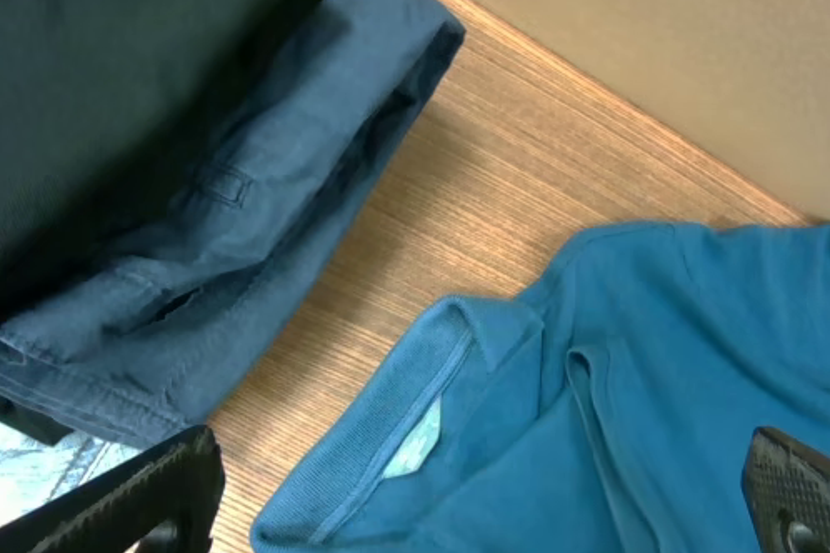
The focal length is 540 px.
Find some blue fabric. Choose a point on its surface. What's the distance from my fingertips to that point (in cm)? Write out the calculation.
Where the fingertips would meet: pixel (480, 454), depth ≈ 9.5 cm
Blue fabric: pixel (129, 353), depth ≈ 20.6 cm
Ahead = object depth − fingertip depth = 20.6 − 9.5 = 11.1 cm
Right of the fingertips ≈ -13.6 cm
Down from the fingertips ≈ 0.1 cm
Total distance = √(ahead² + right² + down²) = √(11.1² + (-13.6)² + 0.1²) = 17.6 cm
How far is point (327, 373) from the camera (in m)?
0.292
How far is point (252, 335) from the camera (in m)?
0.230
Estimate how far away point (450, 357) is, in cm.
30.2
